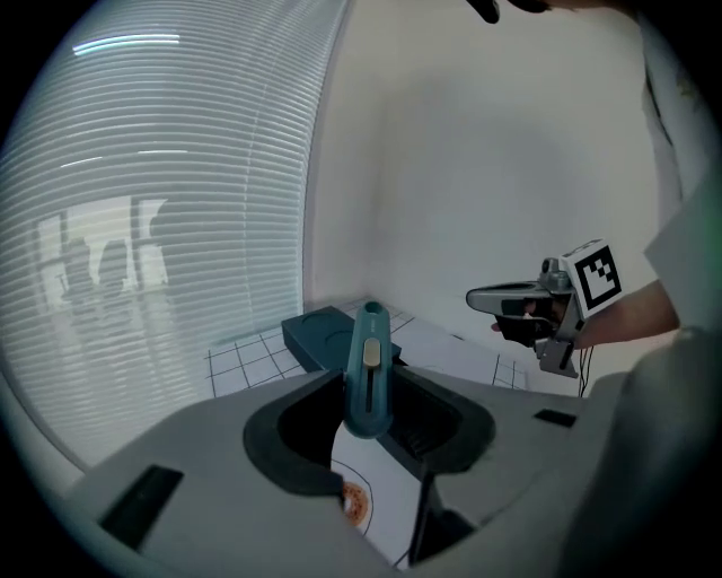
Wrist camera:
From this vantage point, how far off is the box near (314, 340), in centimeters? Roughly is fine. Spell it out.
=> thirty-two centimetres
How far do you reckon the box near (314, 340) is from the spot at pixel (472, 238), in centimeters? Roughly is fine. Spell it out.
=> forty-eight centimetres
Report the depth value at the spot at pixel (503, 385). Report lengths in centimeters. Roughly is fine. Spell it out.
=> thirty centimetres
Need depth of the spot at pixel (466, 172) from the camera. Report lengths in centimeters. Roughly is fine. Spell it out.
=> thirty-nine centimetres
What distance is the spot at pixel (288, 243) from the camera at, in centimeters? Roughly is fine. Spell it out.
=> forty-four centimetres
How far into the scene is the spot at pixel (448, 139), counting from the camera, in centimeters? Roughly is fine. Spell it out.
=> thirty-nine centimetres
ok so the spot at pixel (226, 346) and the spot at pixel (424, 171), which one is further away from the camera in this shot
=> the spot at pixel (424, 171)
